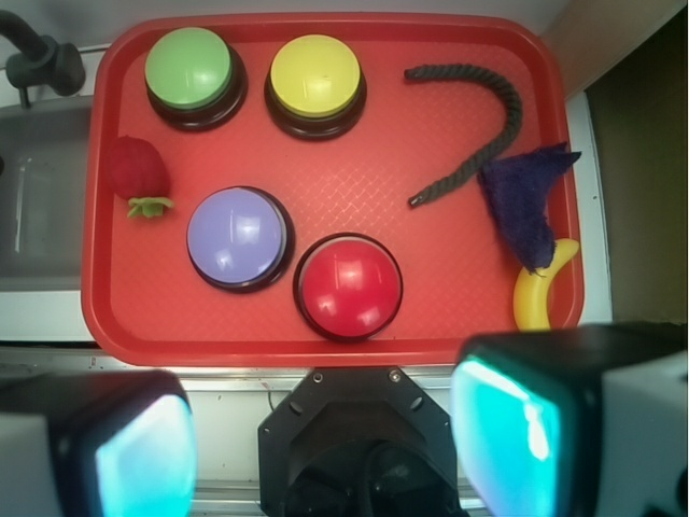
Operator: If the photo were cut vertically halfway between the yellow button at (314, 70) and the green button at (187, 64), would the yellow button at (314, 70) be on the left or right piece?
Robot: right
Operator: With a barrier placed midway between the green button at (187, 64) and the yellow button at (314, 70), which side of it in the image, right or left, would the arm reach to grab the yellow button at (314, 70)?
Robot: right
